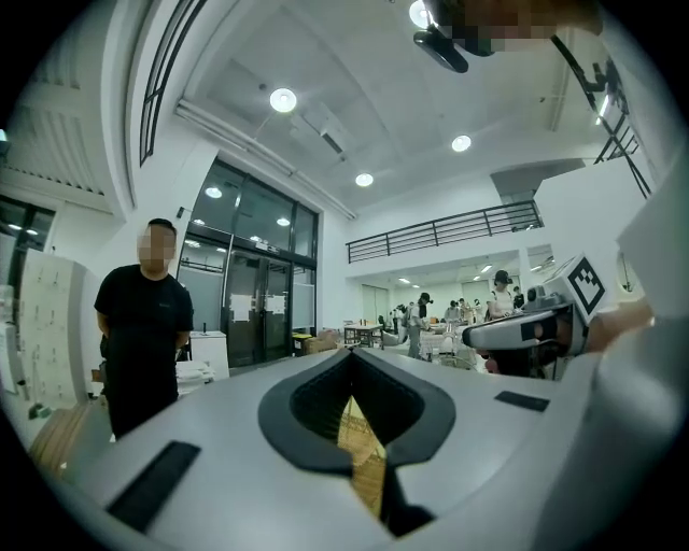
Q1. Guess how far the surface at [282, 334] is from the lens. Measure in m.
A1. 3.61

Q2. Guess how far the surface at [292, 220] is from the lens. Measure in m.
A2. 4.42

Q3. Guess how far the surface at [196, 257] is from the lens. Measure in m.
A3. 2.35

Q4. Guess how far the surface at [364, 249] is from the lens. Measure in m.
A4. 5.45

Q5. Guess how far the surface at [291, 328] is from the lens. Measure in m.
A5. 3.79

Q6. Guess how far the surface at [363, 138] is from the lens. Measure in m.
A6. 3.39

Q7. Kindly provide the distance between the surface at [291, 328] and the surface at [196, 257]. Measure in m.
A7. 2.60

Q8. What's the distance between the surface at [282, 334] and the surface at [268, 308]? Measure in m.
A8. 0.73

